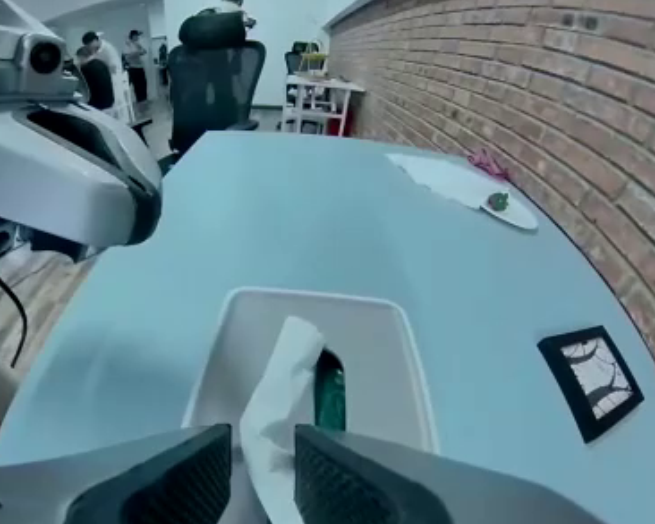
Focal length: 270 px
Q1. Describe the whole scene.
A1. A gripper reaches over a pale blue table toward a whitish bin holding a white strip of material and a dark green object. A black-framed picture and a white plate-like item with a small green object sit on the right side of the table, next to a brick wall. Office chairs, a small white table and people are in the background.

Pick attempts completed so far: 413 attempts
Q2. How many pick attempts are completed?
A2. 413 attempts

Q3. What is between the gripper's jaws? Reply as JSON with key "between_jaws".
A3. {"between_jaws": "crumpled white paper or cloth"}

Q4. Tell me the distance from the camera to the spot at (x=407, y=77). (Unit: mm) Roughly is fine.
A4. 1329

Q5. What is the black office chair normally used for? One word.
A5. Sitting

